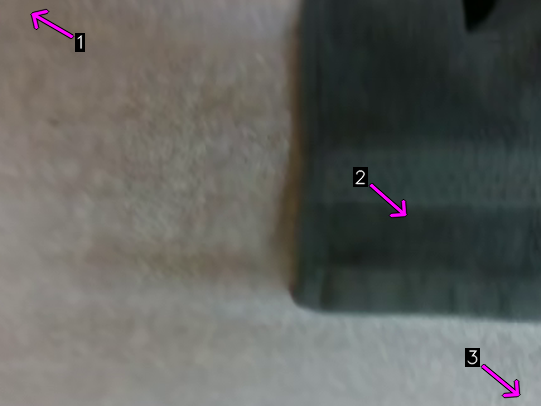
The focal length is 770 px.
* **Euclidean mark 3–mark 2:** 9.2 centimeters
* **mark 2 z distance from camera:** 32.2 centimeters
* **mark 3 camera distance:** 33.0 centimeters
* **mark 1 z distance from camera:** 32.2 centimeters
